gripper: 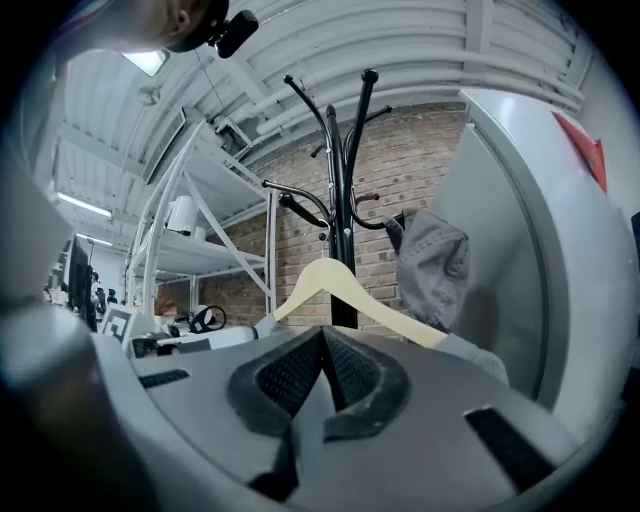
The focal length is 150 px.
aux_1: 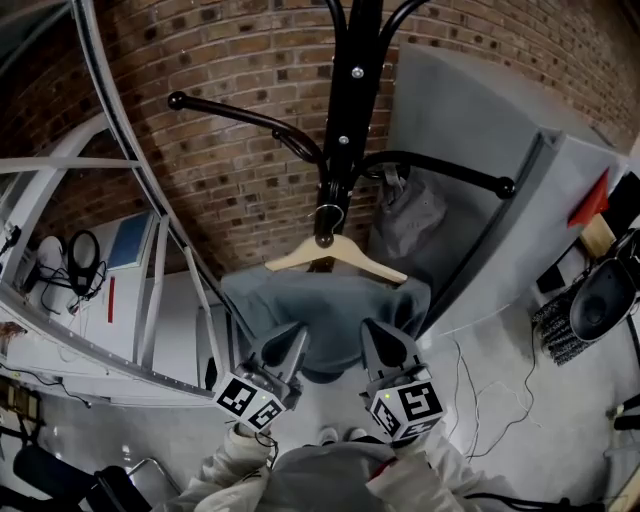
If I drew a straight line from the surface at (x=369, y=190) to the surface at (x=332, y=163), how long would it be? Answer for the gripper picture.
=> 587mm
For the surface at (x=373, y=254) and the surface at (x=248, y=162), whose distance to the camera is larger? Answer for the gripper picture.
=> The surface at (x=248, y=162)
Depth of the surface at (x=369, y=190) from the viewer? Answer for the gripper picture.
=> 808mm
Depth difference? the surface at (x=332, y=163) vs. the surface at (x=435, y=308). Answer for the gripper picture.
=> 143mm
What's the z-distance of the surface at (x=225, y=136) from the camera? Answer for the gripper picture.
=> 1089mm
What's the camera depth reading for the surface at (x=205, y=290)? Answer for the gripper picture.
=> 1237mm
